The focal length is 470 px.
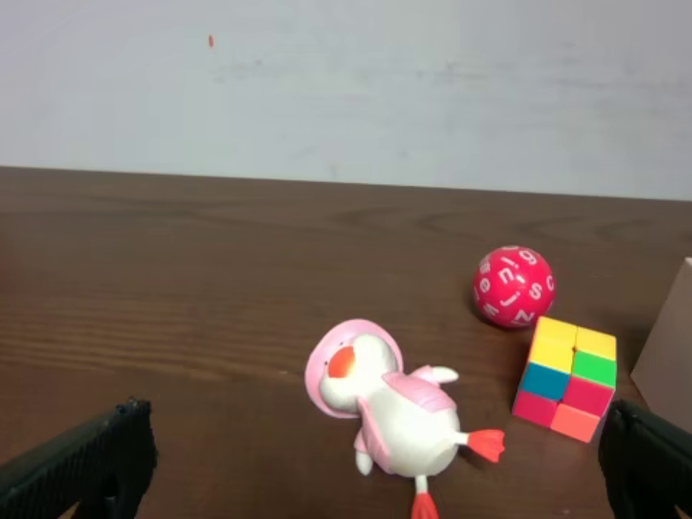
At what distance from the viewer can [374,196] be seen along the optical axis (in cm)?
58.1

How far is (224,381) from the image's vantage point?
1.063ft

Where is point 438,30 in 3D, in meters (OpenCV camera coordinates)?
(0.102, -0.248, 0.502)

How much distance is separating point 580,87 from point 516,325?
1.087 feet

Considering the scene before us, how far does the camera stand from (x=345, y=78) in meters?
0.537

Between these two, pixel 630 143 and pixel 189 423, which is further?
pixel 630 143

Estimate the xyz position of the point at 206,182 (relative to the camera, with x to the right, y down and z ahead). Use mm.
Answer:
(-176, -98, 606)

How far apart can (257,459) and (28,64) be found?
541mm

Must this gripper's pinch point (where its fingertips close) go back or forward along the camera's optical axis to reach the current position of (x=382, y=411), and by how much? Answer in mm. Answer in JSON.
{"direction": "forward", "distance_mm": 156}

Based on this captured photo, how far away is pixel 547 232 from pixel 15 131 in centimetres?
65.6

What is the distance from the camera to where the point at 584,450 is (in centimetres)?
27.6

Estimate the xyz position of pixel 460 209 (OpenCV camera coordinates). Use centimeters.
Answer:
(13.8, -5.9, 55.4)

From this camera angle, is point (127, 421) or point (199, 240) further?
point (199, 240)

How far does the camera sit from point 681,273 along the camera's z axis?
280 mm

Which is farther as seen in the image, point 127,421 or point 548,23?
point 548,23

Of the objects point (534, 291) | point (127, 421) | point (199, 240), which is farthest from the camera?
point (199, 240)

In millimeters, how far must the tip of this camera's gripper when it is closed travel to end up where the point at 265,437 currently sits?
211

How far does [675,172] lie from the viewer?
56.8 centimetres

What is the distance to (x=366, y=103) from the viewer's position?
551 mm

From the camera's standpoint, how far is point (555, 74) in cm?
51.7

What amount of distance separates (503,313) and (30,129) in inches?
23.76

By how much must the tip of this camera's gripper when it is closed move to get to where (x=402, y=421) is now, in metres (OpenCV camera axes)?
(0.026, 0.051, 0.148)

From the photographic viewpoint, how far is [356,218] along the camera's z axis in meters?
0.532

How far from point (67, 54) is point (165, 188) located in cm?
17.8

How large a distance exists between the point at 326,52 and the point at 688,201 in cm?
50.1

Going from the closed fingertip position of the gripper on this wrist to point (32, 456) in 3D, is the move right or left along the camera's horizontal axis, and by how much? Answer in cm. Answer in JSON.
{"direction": "left", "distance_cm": 5.0}

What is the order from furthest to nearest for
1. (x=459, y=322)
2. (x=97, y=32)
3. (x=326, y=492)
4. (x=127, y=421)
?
1. (x=97, y=32)
2. (x=459, y=322)
3. (x=326, y=492)
4. (x=127, y=421)
